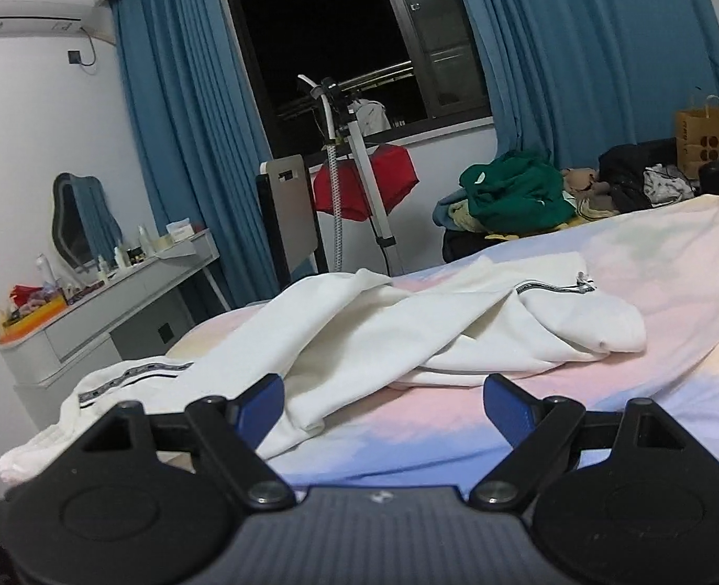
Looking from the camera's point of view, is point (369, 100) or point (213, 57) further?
point (369, 100)

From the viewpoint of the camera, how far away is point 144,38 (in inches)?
68.04

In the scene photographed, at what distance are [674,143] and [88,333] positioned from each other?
2.62m

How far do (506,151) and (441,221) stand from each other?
0.45 meters

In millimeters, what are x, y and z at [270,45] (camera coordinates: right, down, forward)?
(-537, -1430, 1913)

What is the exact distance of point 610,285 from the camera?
46.4 cm

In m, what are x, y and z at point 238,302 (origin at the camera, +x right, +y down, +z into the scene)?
(-0.709, 0.058, 2.210)

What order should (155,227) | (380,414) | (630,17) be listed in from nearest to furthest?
(380,414) < (630,17) < (155,227)

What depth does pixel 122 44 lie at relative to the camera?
69.30 inches

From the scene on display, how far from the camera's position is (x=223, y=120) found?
6.026ft

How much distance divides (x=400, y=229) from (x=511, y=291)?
1427 mm

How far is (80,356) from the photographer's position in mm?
1161

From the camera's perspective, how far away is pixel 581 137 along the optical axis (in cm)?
144.9

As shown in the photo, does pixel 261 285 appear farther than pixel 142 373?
Yes

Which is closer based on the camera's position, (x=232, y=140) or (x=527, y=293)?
(x=527, y=293)

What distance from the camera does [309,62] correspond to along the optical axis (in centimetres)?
194.1

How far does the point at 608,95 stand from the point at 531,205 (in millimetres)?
834

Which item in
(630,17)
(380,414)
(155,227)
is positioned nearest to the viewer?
(380,414)

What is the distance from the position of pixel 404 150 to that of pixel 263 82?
45.49 inches

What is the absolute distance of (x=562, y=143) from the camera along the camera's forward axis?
1475 mm

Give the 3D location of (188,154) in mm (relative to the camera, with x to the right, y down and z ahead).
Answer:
(-972, -767, 1961)

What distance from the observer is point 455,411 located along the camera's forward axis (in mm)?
365

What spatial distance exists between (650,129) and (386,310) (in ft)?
5.74
